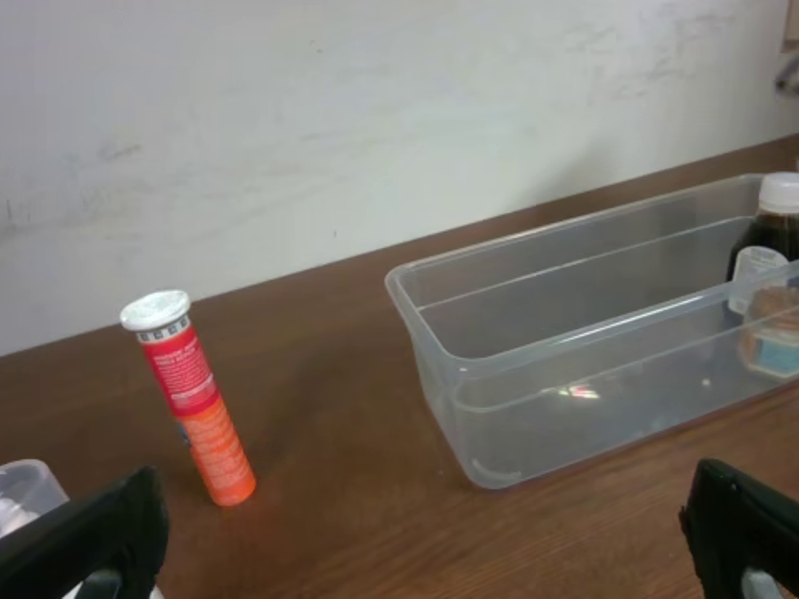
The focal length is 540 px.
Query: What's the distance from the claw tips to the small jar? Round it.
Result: About 33 cm.
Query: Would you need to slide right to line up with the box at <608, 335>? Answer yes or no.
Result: Yes.
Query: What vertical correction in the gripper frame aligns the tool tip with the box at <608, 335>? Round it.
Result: 7 cm down.
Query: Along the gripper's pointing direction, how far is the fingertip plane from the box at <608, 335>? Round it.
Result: About 17 cm.
